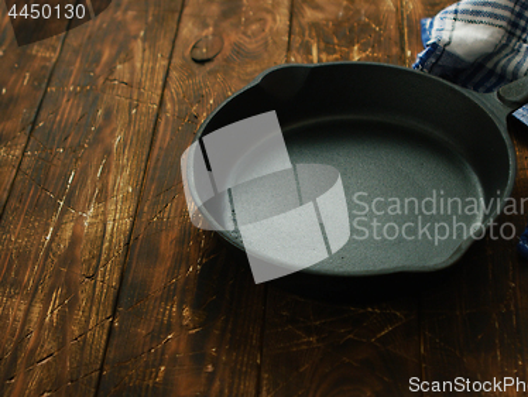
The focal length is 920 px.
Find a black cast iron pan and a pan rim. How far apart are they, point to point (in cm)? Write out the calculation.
Black cast iron pan: pixel (405, 151), depth ≈ 74.2 cm
Pan rim: pixel (366, 64), depth ≈ 73.3 cm
Difference across the image ≈ 7.7 cm
Depth difference = 74.2 - 73.3 = 0.9 cm
Straight-line distance = √(difference across the image² + depth difference²) = √(7.7² + 0.9²) = 7.8 cm
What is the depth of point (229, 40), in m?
0.833
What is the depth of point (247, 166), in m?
0.729
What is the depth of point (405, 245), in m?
0.674
